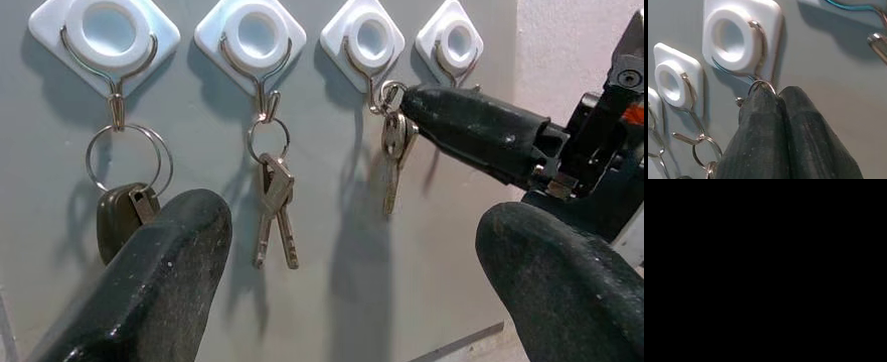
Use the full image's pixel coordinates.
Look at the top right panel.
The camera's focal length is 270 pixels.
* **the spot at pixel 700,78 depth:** 15.9 centimeters
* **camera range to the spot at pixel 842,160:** 6.5 centimeters
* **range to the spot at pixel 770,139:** 6.6 centimeters
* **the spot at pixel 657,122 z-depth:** 22.0 centimeters
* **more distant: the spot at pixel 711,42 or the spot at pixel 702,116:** the spot at pixel 702,116
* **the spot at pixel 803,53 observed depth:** 11.4 centimeters
